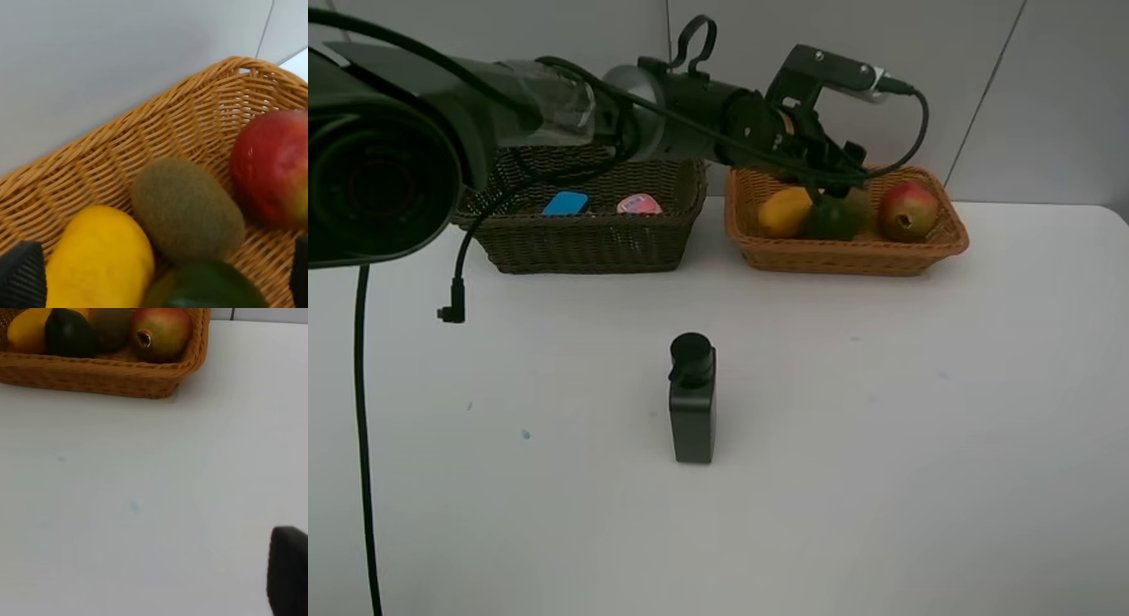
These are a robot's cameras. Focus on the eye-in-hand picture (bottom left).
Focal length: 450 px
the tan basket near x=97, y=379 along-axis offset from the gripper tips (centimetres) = 42.7
